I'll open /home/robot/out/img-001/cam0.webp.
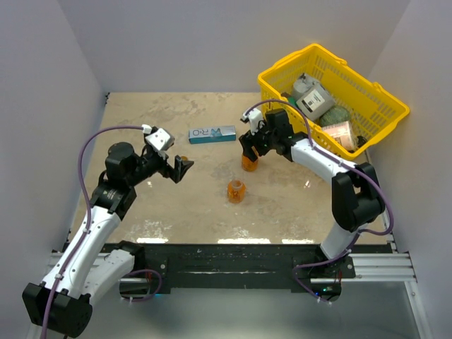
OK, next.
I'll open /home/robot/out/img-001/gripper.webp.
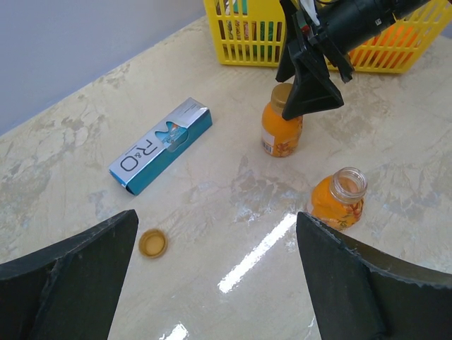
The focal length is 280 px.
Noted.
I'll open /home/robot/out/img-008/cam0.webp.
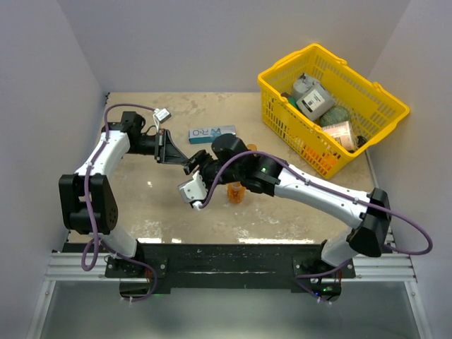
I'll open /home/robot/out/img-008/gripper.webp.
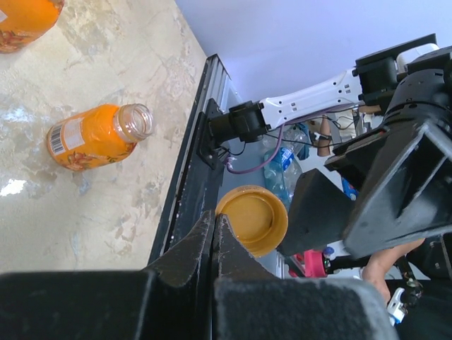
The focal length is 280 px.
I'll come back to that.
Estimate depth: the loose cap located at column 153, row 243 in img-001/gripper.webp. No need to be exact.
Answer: About 40 cm.
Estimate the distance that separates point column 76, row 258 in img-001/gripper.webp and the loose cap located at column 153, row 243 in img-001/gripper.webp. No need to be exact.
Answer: Around 32 cm, point to point.
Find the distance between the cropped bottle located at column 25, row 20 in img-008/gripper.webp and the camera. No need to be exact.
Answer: 25 cm.
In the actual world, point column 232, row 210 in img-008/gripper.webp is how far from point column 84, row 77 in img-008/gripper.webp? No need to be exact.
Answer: Around 33 cm, point to point.
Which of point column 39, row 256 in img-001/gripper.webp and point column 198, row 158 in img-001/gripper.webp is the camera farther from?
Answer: Point column 198, row 158 in img-001/gripper.webp.
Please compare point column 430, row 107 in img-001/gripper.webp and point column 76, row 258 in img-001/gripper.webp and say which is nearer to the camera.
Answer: Point column 76, row 258 in img-001/gripper.webp.
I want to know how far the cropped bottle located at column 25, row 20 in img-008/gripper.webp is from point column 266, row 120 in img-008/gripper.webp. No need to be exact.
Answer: It comes to 43 cm.
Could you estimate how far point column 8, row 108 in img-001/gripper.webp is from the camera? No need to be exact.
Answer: 50 cm or so.
